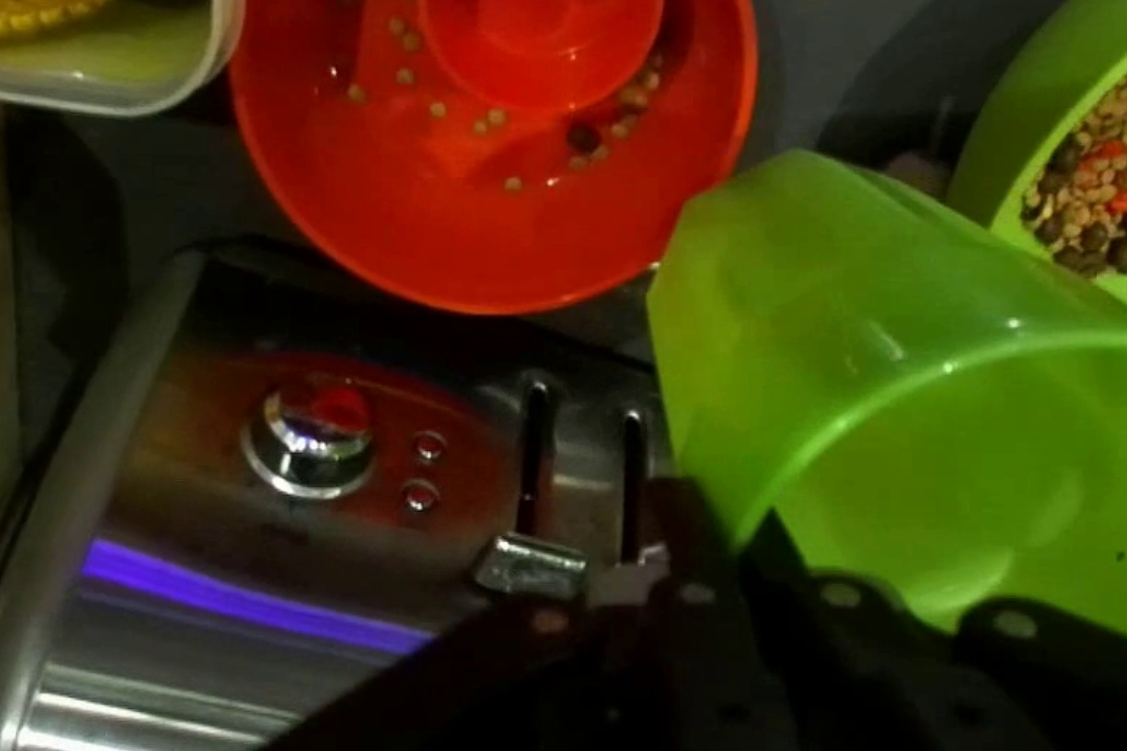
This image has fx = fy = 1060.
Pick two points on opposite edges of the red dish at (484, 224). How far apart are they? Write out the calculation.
True size ≈ 13.8 cm
Edge pixels: (238, 118), (748, 118)
Size in the image = 748 − 238 = 510 px
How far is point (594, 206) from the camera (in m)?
0.33
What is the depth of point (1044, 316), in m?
0.13
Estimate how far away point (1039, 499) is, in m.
0.19
